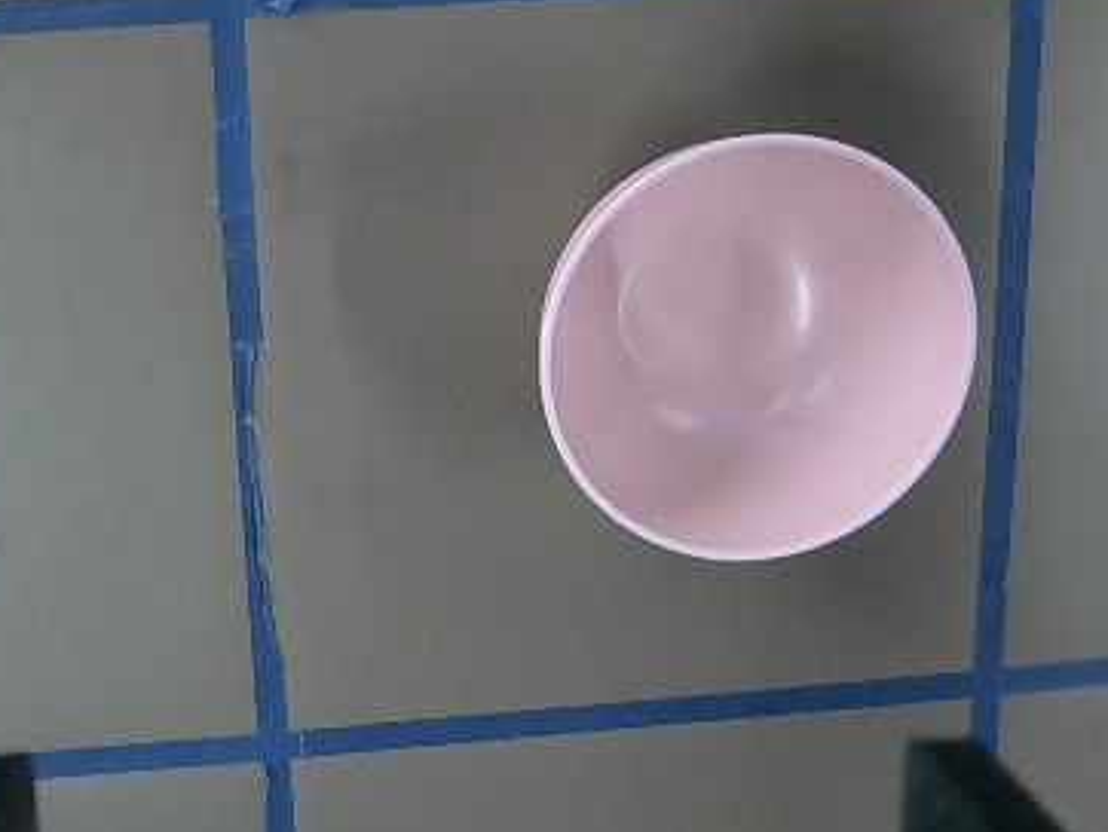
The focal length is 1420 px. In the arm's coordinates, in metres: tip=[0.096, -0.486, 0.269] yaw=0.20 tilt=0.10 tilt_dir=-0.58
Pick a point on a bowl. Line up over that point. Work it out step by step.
Bowl: at (760, 307)
Spot straight below the gripper: (341, 309)
Gap right in the picture ≈ 0.126 m
Gap up in the picture ≈ -0.003 m
Picture right, in the arm's axes = (cos(yaw), sin(yaw)) = (cos(0.20), sin(0.20)) = (0.980, 0.199)
Picture up, in the arm's axes = (-sin(yaw), cos(yaw)) = (-0.199, 0.980)
Move = gap right × picture right + gap up × picture up = 0.126 × (0.980, 0.199) + (-0.003) × (-0.199, 0.980) = (0.124, 0.022) m
New position = tip + move = (0.096, -0.486) + (0.124, 0.022) = (0.220, -0.464) m
Distance to move = √(0.124² + 0.022²) = 0.126 m
Already lined up (within 0.02 m)? 0.126 ≥ 0.02, so no
